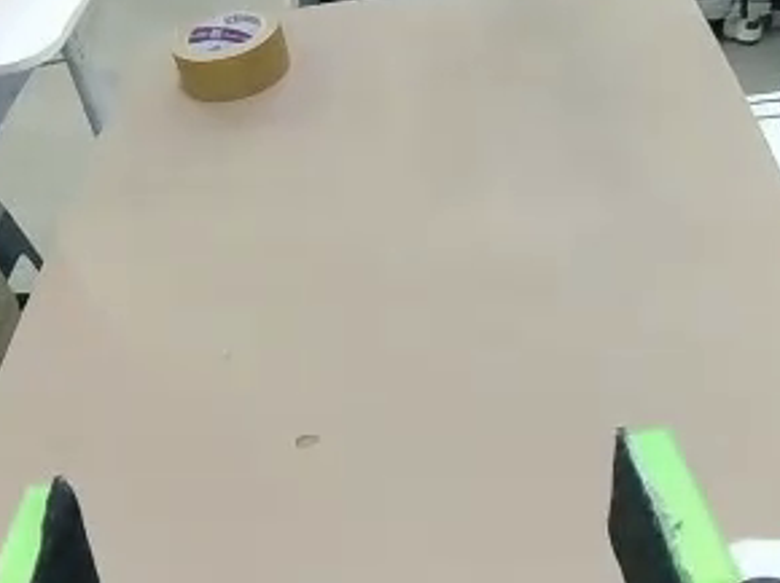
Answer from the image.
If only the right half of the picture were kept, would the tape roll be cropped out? Yes
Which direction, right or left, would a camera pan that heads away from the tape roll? Right
